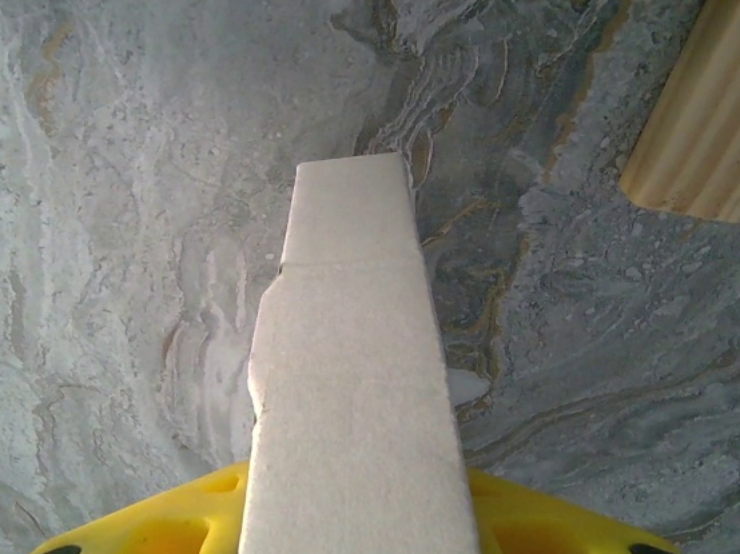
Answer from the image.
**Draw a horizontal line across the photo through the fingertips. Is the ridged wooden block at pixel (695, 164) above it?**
Yes.

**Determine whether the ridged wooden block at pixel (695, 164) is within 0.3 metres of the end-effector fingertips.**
Yes.

